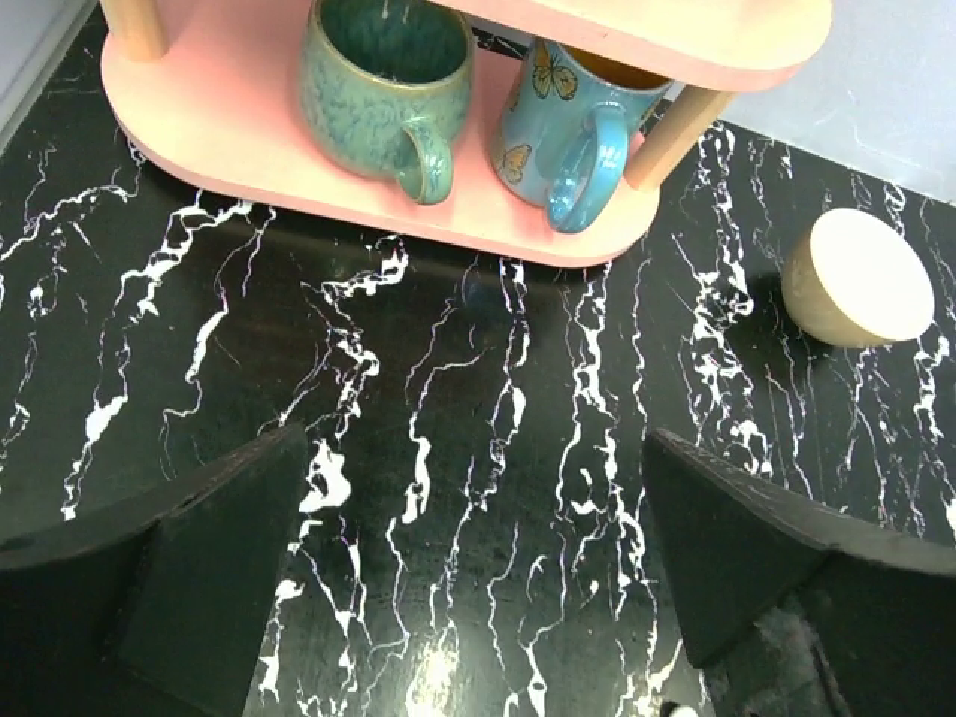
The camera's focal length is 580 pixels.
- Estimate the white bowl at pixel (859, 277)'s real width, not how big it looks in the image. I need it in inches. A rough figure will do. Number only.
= 5
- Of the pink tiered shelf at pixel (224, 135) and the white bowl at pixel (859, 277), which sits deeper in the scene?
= white bowl
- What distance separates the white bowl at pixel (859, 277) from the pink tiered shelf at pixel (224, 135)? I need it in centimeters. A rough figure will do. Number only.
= 46
